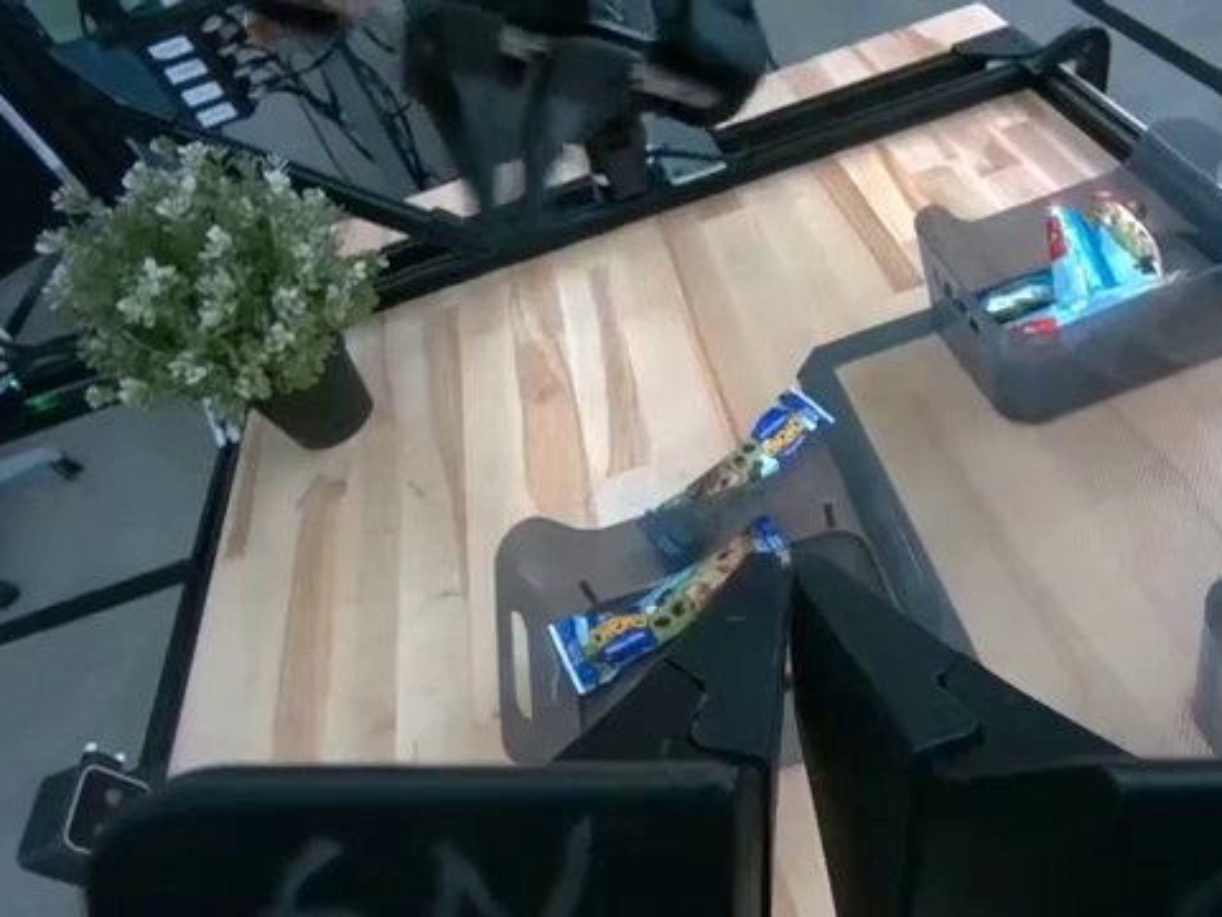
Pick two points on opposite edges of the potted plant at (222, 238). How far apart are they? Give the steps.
Actual span ~ 16.1 cm
Opposite edges: (190, 397), (240, 152)
Span in pixels = sqrt((240 - 190)**2 + (397 - 152)**2) = 250 px
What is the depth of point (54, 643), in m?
1.716
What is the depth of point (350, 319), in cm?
53.5
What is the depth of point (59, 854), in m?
0.399
